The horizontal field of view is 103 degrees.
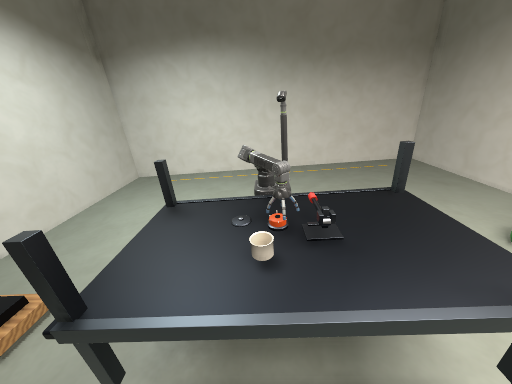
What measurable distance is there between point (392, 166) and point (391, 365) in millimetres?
4198

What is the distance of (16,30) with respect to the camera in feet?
9.154

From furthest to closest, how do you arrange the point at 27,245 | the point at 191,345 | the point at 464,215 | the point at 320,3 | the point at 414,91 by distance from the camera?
the point at 414,91, the point at 320,3, the point at 464,215, the point at 191,345, the point at 27,245

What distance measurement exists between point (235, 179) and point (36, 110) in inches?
129.40

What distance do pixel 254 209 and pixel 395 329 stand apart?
920 mm

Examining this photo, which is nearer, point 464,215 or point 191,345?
point 191,345

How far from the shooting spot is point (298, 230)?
3.634 ft

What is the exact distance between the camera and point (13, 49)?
8.995 feet

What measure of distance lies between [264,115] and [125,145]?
337.8 centimetres

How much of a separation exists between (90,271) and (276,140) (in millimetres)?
4057

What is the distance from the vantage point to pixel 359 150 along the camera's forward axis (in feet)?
15.951

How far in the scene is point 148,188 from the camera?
14.456 feet

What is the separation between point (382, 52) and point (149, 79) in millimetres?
4878

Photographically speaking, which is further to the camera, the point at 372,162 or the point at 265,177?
the point at 372,162

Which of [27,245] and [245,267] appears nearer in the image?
[27,245]

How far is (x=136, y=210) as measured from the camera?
3430 mm

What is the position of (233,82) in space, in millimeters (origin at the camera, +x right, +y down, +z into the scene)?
(-485, -2359, 4356)

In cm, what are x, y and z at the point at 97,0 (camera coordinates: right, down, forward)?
(-302.9, -366.0, 386.5)

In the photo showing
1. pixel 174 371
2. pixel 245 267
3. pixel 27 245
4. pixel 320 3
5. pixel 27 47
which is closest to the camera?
pixel 27 245

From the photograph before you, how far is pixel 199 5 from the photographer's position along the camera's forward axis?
3.856m

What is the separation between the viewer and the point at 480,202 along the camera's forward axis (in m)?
2.761

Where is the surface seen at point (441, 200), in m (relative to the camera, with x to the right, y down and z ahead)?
(2.657, 0.122, 2.896)

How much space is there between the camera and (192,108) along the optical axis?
15.037ft
